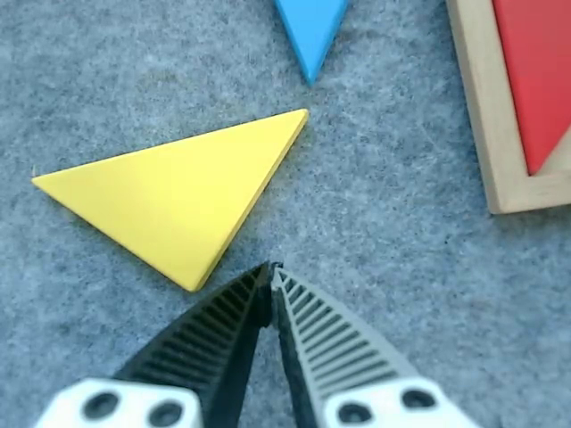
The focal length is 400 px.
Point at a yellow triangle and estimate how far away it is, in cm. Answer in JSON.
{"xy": [177, 196], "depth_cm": 12.4}
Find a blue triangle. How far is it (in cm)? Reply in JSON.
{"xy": [310, 27], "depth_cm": 12.3}
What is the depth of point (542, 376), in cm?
11.9
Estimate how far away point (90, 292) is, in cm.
13.5
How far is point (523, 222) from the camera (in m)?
0.122
